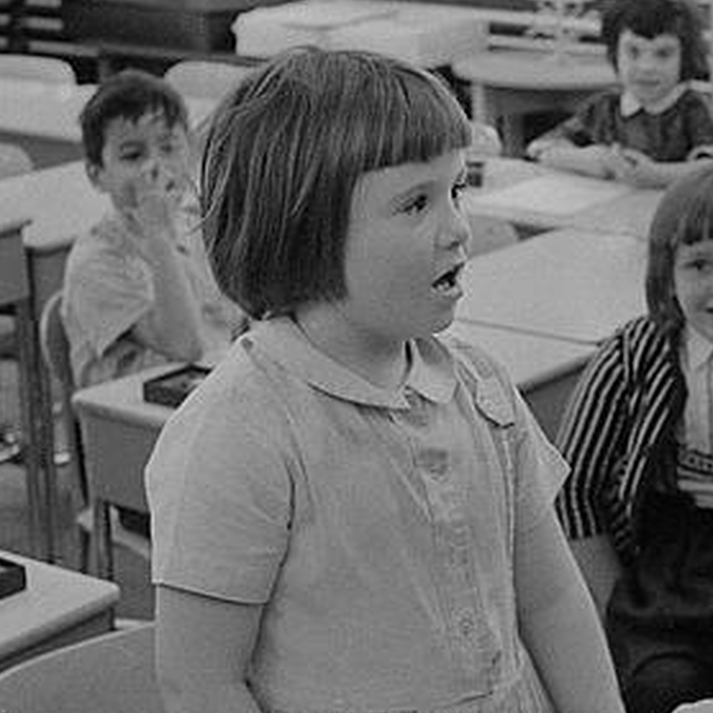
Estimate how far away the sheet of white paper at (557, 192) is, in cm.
485.5
